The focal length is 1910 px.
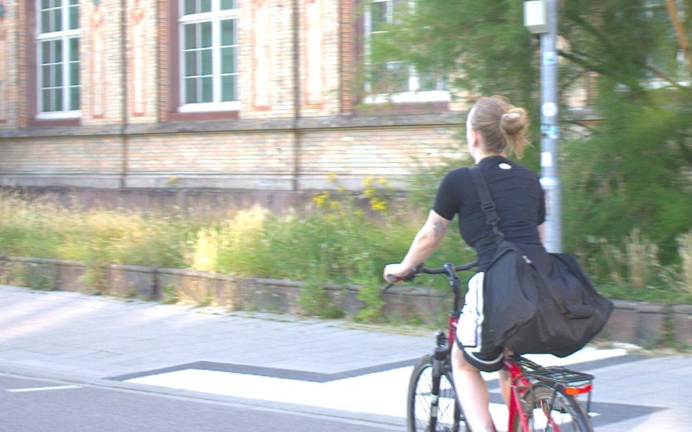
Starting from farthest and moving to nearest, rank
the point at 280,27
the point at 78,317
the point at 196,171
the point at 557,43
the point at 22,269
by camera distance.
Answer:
the point at 196,171 → the point at 280,27 → the point at 22,269 → the point at 78,317 → the point at 557,43

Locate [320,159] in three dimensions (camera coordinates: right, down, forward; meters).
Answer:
(-0.35, -0.79, 26.87)

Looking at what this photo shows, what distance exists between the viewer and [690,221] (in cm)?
1400

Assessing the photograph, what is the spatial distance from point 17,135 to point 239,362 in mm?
21057

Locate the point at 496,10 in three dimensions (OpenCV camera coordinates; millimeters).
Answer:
(1215, -1653, 15422)

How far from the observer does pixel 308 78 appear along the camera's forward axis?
27.0 m

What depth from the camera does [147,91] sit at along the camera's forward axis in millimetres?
30909

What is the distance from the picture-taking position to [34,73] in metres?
34.3

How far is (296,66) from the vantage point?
27.2 metres

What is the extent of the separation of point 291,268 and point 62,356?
2.77 m

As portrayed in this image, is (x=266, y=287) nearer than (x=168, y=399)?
No

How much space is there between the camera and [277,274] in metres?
17.4

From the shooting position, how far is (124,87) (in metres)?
31.3

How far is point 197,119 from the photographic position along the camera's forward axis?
2990cm

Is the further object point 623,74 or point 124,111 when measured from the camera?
point 124,111

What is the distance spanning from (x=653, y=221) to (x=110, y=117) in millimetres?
18481

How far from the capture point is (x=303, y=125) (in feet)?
88.1

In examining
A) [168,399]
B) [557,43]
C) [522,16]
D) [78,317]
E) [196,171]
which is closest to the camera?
[168,399]

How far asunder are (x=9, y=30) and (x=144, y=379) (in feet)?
72.7

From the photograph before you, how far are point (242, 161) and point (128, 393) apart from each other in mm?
15664

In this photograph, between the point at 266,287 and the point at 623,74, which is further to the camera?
the point at 266,287

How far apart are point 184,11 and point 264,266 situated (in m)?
13.3

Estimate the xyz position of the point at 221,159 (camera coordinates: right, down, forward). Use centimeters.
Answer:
(-189, -85, 2905)
